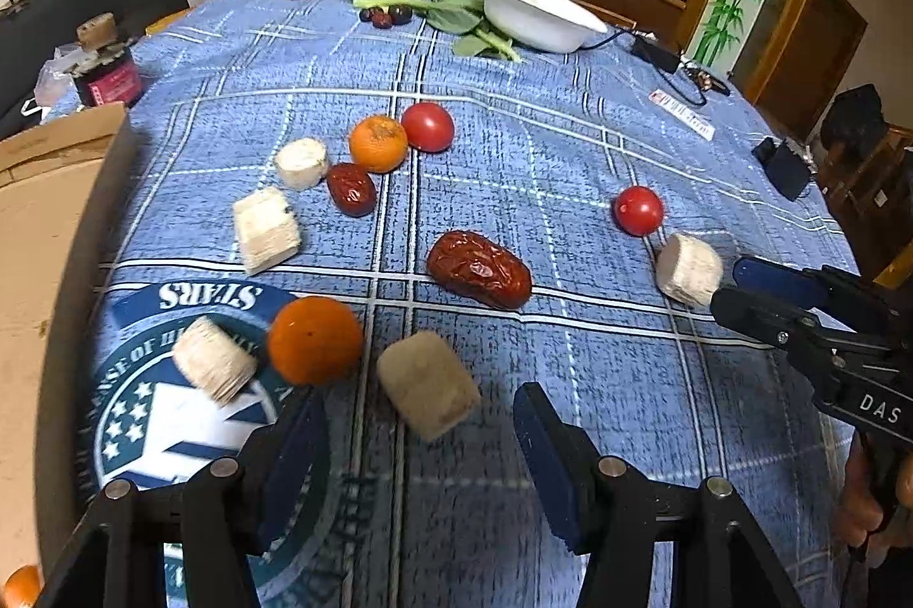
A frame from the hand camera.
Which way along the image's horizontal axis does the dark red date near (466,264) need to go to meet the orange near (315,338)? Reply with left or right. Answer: left
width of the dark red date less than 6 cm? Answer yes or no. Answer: yes
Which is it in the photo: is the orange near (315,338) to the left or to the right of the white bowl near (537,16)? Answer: left
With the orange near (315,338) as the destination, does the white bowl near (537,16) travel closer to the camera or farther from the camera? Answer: closer
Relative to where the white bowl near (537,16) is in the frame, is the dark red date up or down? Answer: down
